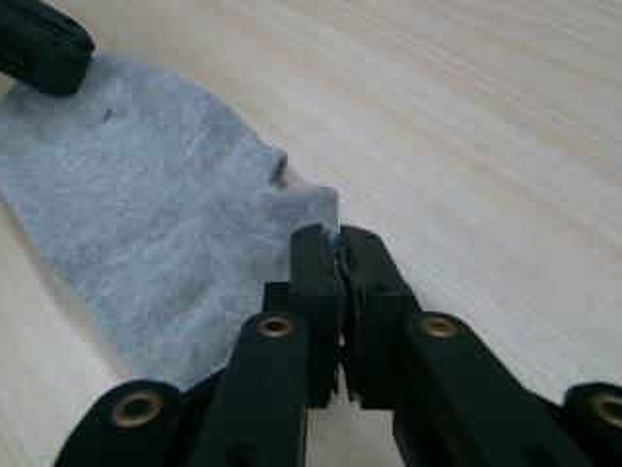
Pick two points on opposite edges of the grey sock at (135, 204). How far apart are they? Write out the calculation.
True size ≈ 8.3 cm
Opposite edges: (72, 283), (219, 101)
Size in pixels = √((219 - 72)² + (283 - 101)²) = 234 px
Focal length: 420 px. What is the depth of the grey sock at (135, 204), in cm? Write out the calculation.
Distance = focal length · true size / size in pixels = 420 · 8.3 / 234 = 14.9 cm
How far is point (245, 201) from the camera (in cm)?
13.4
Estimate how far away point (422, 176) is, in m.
0.157
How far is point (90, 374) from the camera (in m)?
0.134
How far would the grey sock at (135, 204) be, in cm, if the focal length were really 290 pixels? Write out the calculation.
Distance = focal length · true size / size in pixels = 290 · 8.3 / 234 = 10.3 cm
